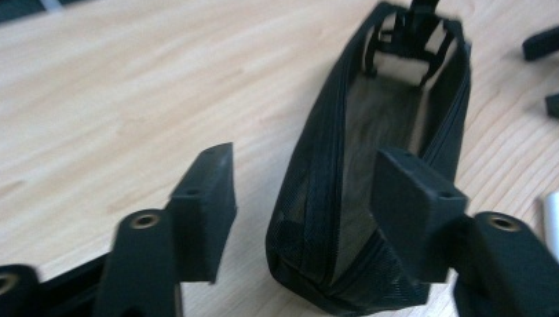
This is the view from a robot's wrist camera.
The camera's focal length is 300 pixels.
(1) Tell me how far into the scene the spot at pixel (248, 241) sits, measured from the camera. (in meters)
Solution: 0.173 m
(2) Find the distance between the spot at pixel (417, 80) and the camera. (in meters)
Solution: 0.254 m
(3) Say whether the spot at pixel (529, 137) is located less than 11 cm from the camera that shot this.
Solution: No
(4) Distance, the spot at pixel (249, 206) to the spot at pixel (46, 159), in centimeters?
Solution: 14.2 cm
